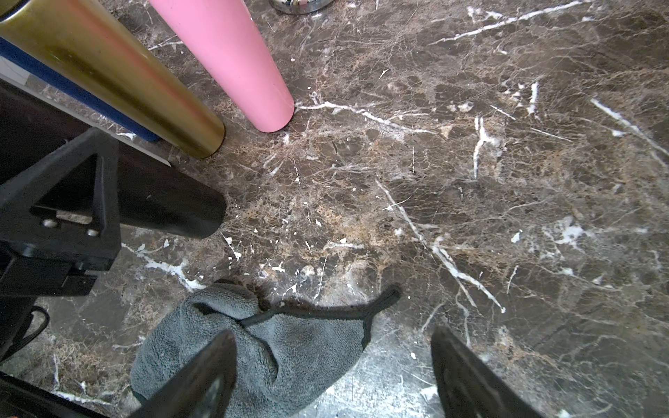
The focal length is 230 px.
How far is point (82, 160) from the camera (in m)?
0.15
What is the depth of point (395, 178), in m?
0.27
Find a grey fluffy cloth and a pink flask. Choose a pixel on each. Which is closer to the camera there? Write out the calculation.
Grey fluffy cloth: pixel (298, 347), depth ≈ 21.8 cm
Pink flask: pixel (214, 26), depth ≈ 18.7 cm
Compare the depths: 18.7 < 21.8
Answer: pink flask
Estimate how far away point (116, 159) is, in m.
0.17
